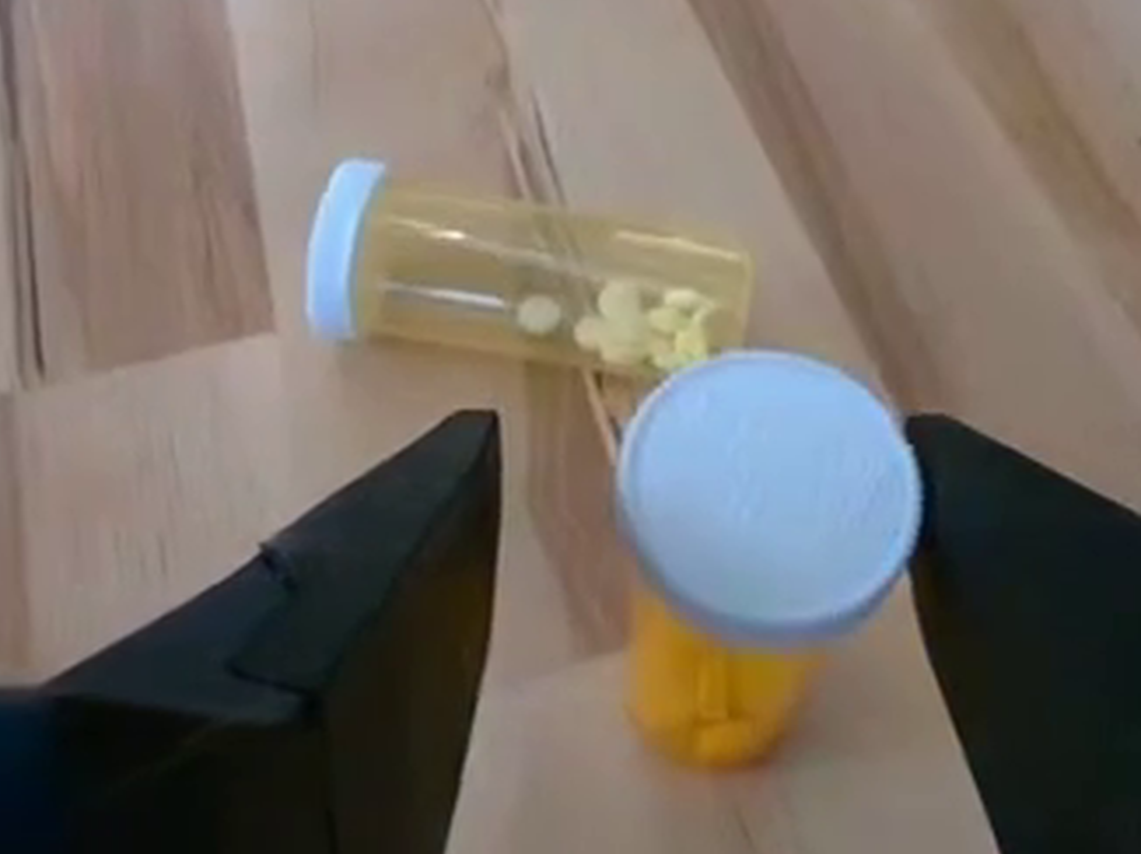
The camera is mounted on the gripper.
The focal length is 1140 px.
Someone ordered these by distance from the lens, farthest first: the white cap @ <768, 474>, then the yellow bottle @ <456, 267>. Is that wrong or correct? Answer: wrong
Tap the white cap @ <768, 474> on its left side, camera view. Does the white cap @ <768, 474> end up farther or closer, relative to the yellow bottle @ <456, 267>? Answer: farther
If you listed the objects in the order a Hebrew reader scans a line, which comes last, the white cap @ <768, 474> or the yellow bottle @ <456, 267>? Answer: the yellow bottle
Turn the image upside down: which of the white cap @ <768, 474> or the yellow bottle @ <456, 267> would now appear lower? Answer: the yellow bottle
Taking the top-left corner as the origin, which would have the maximum y pixel coordinate, the yellow bottle @ <456, 267> or the white cap @ <768, 474>? Answer: the white cap
